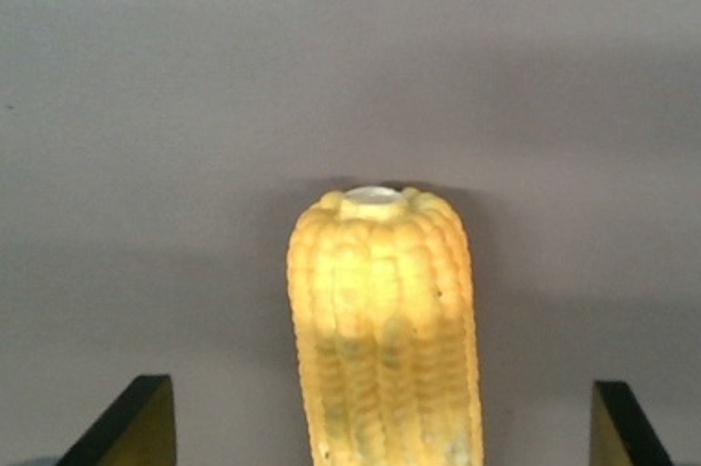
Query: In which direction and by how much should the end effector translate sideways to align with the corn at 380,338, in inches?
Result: left by 0.1 inches
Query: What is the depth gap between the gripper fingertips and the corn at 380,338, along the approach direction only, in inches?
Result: approximately 0.5 inches
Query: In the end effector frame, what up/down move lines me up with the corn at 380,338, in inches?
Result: up by 0.4 inches
